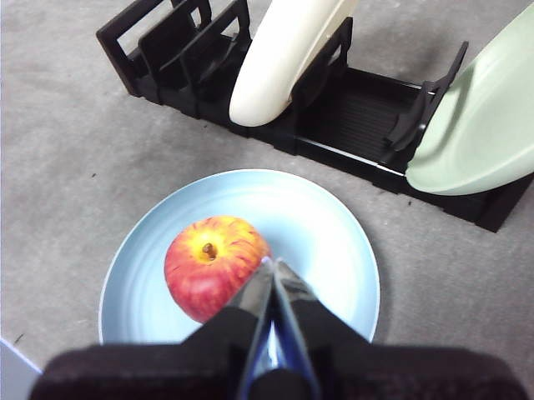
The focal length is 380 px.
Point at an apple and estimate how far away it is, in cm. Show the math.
Location: (213, 267)
Edges: (173, 298), (248, 222)
Size in the image = √((248 − 173)² + (298 − 222)²) = 107 px
Real size ≈ 6.5 cm
Depth = focal length × real size / size in the image = 380 × 6.5 / 107 = 23.1 cm
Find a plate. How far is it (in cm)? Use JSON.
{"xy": [325, 241], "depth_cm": 29.7}
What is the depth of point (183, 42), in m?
0.41
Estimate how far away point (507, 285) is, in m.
0.27
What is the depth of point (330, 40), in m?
0.32
